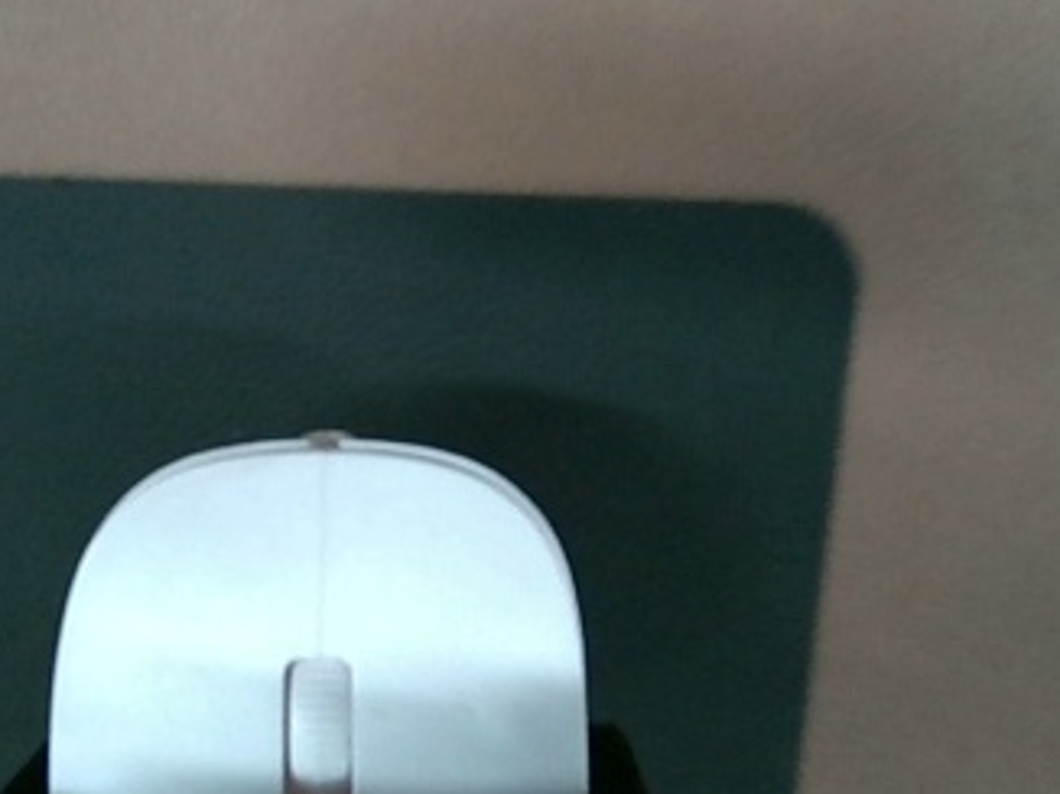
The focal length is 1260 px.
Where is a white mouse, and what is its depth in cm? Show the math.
Pixel: (326, 701)
Endpoints: (50, 777), (586, 777)
Span in pixels = 586 - 50 = 536 px
Actual span: about 5.4 cm
Distance from the camera = focal length * actual span / span in pixels = 1260 * 5.4 / 536 = 12.7 cm
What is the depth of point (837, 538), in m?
0.178
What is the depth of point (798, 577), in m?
0.180
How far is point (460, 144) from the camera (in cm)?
16.8
